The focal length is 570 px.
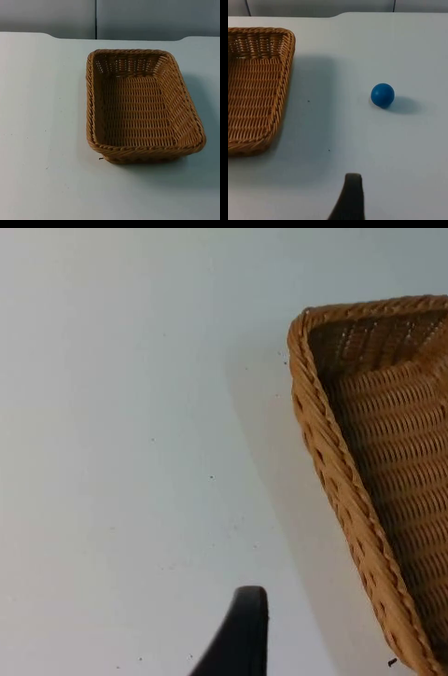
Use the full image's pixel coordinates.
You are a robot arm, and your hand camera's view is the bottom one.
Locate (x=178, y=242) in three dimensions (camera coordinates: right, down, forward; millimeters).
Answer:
(-39, -182, 506)

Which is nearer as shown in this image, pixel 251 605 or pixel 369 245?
pixel 251 605

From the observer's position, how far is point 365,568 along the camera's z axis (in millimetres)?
381

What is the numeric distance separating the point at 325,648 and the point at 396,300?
27.2 cm

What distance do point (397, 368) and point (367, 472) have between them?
108 millimetres

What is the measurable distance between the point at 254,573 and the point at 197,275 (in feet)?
0.85

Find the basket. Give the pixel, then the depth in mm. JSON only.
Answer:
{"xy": [422, 480], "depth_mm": 464}

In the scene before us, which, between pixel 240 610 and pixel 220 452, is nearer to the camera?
pixel 240 610

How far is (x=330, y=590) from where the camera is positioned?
41.3cm

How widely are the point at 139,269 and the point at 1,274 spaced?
105 mm

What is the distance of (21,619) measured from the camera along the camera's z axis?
0.35 meters

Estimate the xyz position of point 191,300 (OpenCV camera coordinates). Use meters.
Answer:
(-0.027, -0.127, 0.484)

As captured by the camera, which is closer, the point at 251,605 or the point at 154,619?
the point at 251,605

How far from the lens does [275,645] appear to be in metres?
0.38

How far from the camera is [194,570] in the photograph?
1.279 feet

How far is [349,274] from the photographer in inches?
21.89

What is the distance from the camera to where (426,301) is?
0.46 metres

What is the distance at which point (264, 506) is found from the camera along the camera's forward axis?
0.42 metres
